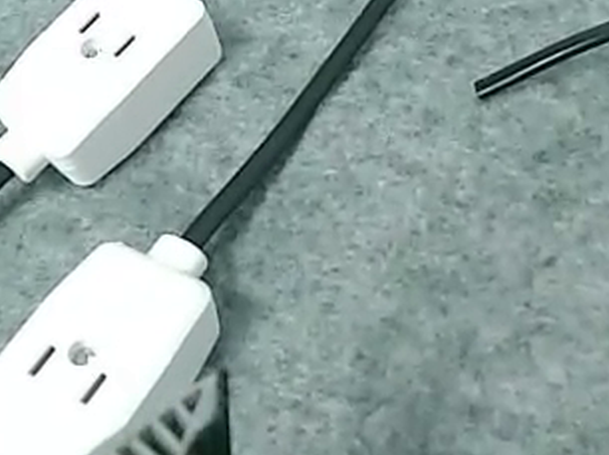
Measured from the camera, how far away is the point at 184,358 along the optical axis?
17.0 cm

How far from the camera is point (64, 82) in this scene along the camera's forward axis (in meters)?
0.200

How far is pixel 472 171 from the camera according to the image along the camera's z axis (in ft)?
0.642

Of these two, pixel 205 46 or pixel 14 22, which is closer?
pixel 205 46

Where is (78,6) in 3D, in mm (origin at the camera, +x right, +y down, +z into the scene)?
(-52, -51, 209)

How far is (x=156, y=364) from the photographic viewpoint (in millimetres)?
164

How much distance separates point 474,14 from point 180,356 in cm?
11.1

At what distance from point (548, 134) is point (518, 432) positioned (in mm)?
68

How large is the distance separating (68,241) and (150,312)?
4.2 cm

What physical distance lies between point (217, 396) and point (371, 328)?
72 millimetres

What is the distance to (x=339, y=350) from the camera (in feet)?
0.591

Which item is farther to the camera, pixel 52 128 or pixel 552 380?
pixel 52 128

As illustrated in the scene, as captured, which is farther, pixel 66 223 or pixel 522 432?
pixel 66 223

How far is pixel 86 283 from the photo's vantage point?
0.570ft

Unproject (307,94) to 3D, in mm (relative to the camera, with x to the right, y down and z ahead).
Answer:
(1, -31, 207)

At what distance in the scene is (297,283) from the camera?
18.9 cm

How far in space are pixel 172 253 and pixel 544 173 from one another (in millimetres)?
81

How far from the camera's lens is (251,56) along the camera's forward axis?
22.0cm

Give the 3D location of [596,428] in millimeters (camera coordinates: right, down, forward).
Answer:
(54, 38, 166)

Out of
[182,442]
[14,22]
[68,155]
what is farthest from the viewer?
[14,22]

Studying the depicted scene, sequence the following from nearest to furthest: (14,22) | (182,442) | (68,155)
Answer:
(182,442), (68,155), (14,22)

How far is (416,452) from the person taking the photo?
16.8 centimetres

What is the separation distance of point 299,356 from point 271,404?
11 millimetres
